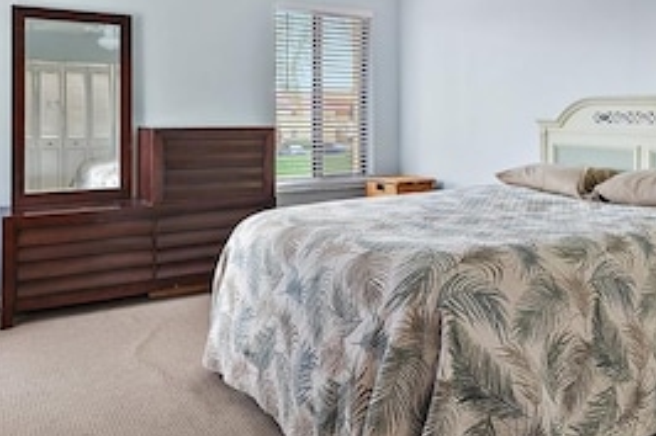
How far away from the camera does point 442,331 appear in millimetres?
2001

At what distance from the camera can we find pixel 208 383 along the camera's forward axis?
11.2 ft

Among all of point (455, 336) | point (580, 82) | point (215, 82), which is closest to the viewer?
point (455, 336)

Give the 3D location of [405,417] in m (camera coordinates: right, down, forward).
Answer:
(0.24, 0.56, 2.02)

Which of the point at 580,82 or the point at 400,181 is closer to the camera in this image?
the point at 580,82

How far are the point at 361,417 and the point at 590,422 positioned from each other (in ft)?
2.80

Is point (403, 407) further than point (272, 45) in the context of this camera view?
No

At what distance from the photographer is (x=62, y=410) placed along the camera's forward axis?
321 centimetres

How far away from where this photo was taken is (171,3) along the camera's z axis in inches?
198

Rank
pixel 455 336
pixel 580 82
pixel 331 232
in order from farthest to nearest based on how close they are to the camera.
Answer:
1. pixel 580 82
2. pixel 331 232
3. pixel 455 336

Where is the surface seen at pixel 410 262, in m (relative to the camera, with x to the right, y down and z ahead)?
(0.28, 0.13, 2.15)

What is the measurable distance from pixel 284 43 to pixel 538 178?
264 cm

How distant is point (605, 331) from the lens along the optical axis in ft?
7.75

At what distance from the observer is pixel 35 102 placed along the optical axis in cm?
476

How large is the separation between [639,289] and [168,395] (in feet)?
6.94

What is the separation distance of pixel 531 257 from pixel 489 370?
44 cm

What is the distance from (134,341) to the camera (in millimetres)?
4067

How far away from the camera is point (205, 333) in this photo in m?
4.17

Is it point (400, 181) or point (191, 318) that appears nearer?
point (191, 318)

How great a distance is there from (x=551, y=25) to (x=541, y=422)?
10.3 feet

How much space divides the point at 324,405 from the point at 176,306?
8.34 ft

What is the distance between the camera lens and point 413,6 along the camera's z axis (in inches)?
230

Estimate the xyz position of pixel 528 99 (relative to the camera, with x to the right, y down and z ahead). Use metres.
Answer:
(1.48, -0.87, 4.65)
